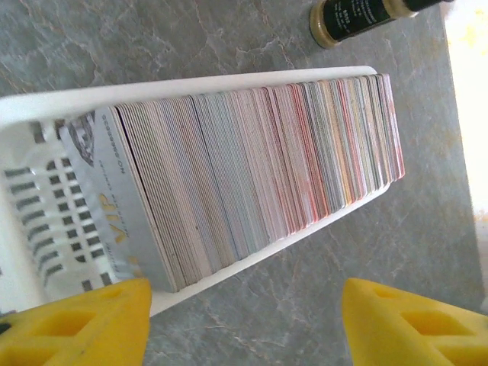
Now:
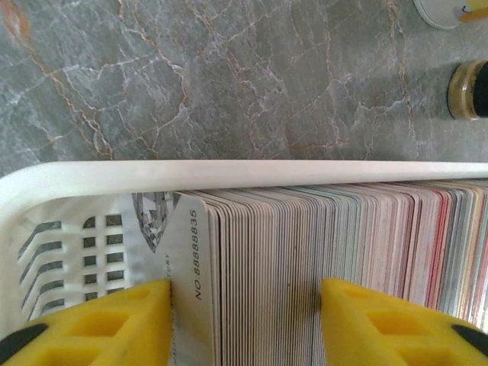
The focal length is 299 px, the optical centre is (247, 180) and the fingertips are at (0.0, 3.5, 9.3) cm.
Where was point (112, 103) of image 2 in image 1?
[43, 78]
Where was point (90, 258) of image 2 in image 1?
[58, 191]
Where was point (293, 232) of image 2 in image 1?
[178, 117]
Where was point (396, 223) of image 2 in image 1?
[258, 106]
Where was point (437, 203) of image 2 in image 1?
[288, 91]
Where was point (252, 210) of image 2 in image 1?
[142, 104]
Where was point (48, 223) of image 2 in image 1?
[19, 170]
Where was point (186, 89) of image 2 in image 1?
[95, 60]
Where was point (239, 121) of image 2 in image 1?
[143, 77]
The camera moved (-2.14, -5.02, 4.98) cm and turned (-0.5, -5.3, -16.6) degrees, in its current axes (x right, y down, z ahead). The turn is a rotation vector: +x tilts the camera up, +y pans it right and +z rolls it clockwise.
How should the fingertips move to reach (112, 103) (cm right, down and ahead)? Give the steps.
Match in image 1: (43, 78)
Lens distortion: small
Corrected for the turn = (43, 78) rotated by (0.5, 5.3, 16.6) degrees = (116, 33)
Shift in y = 33 - 103 = -70 px
Pixels from centre = 33 - 180 = -147 px
Depth = (focal length · move down - pixels from centre · move ahead) / shift = (299 · (-5.02) - (-147) · 4.98) / (-70) = (-1500.98 - (-732.06)) / (-70) = -768.92 / (-70) = 11.0 cm
Right of the camera = (x - centre x) · depth / focal length = (112 - 247) · 11.0 / 299 = -5.0 cm
Down from the camera = (y - centre y) · depth / focal length = (103 - 180) · 11.0 / 299 = -2.8 cm
From the fingertips = (right, down, depth) - fingertips = (-5.0, -2.8, 11.0) - (0.0, 3.5, 9.3) = (-5.0, -6.3, 1.7) cm
Is that point where the fingertips would close? no
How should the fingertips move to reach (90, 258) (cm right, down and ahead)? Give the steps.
Match in image 1: (58, 191)
Lens distortion: small
Corrected for the turn = (58, 191) rotated by (0.5, 5.3, 16.6) degrees = (99, 140)
Shift in y = 140 - 258 = -118 px
Pixels from centre = 140 - 180 = -40 px
Depth = (focal length · move down - pixels from centre · move ahead) / shift = (299 · (-5.02) - (-40) · 4.98) / (-118) = (-1500.98 - (-199.2)) / (-118) = -1301.78 / (-118) = 11.0 cm
Right of the camera = (x - centre x) · depth / focal length = (90 - 247) · 11.0 / 299 = -5.8 cm
Down from the camera = (y - centre y) · depth / focal length = (258 - 180) · 11.0 / 299 = 2.9 cm
From the fingertips = (right, down, depth) - fingertips = (-5.8, 2.9, 11.0) - (0.0, 3.5, 9.3) = (-5.8, -0.6, 1.7) cm
Is that point where the fingertips would close? no
